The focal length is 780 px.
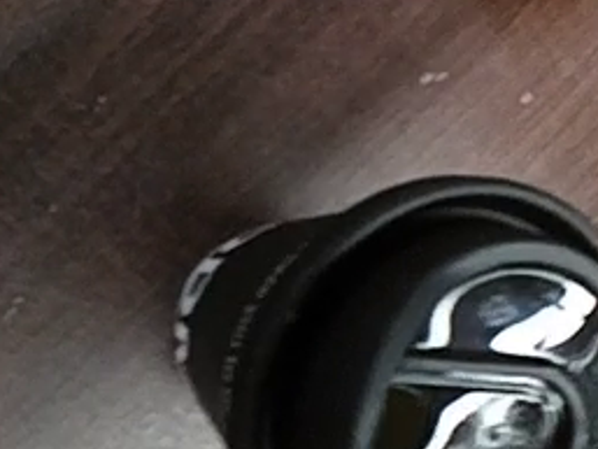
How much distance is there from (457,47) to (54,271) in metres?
0.158

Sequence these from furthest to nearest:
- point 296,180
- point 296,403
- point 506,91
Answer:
point 506,91, point 296,180, point 296,403

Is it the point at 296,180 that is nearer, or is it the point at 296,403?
the point at 296,403

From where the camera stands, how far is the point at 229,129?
0.241 metres

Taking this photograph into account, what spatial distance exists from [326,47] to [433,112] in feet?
0.148

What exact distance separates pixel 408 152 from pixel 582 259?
5.43 inches

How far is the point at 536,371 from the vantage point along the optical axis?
0.131m

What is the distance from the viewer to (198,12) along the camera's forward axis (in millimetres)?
237

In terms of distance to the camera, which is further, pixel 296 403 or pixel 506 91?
pixel 506 91

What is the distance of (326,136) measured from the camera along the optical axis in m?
0.254

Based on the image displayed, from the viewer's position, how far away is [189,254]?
9.35 inches

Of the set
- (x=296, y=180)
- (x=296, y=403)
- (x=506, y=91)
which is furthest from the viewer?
(x=506, y=91)

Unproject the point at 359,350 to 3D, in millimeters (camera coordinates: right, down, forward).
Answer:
(9, 19, 120)

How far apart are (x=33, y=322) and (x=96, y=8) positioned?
0.096 m

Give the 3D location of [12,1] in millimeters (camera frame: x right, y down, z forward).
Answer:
(-83, -67, 215)

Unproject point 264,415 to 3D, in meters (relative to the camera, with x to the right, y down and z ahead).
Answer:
(-0.006, 0.032, 0.129)

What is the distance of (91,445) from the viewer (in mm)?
227

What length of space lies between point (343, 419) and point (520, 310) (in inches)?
1.44

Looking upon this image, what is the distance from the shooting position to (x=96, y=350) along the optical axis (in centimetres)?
22.7

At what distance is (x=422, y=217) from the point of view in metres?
0.136

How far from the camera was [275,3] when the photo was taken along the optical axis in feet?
0.808

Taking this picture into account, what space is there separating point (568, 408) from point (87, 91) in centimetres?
16.0
